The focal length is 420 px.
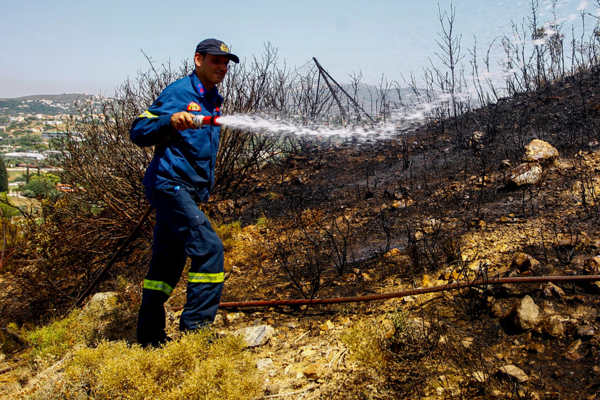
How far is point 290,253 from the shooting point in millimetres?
4141

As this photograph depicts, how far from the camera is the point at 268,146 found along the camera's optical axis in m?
6.99

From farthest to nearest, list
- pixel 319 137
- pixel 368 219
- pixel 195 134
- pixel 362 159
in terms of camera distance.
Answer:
1. pixel 319 137
2. pixel 362 159
3. pixel 368 219
4. pixel 195 134

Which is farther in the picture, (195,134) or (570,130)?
(570,130)

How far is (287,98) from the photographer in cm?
770

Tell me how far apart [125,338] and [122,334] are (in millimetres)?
291

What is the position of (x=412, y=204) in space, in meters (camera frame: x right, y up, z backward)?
(1.28, -0.05, -4.80)

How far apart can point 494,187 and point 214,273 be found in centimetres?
342

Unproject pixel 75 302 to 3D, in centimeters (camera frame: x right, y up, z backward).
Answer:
(-207, -94, -387)

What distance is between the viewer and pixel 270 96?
7.24 m

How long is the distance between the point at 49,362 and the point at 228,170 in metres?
4.08

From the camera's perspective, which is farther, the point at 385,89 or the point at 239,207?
the point at 385,89

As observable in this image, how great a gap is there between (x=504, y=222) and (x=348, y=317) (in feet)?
6.17

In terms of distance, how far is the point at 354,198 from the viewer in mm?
5531

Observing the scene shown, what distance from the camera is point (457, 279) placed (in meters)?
2.57

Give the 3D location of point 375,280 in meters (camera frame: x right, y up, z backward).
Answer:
(0.58, -0.62, -3.24)

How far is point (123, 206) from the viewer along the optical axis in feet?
18.3

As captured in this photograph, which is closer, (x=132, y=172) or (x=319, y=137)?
(x=132, y=172)

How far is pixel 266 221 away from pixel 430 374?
3.59 m

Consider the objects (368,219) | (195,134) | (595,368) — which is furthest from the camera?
(368,219)

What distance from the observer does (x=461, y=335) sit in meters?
2.23

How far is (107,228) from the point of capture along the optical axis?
5.36 m

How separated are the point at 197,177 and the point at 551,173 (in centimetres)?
379
